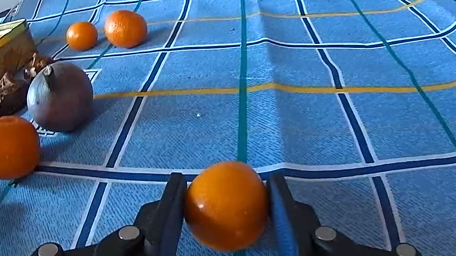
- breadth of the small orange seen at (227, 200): 3.2 centimeters.
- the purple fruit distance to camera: 15.7 centimeters.
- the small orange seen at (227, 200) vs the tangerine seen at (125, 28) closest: The small orange.
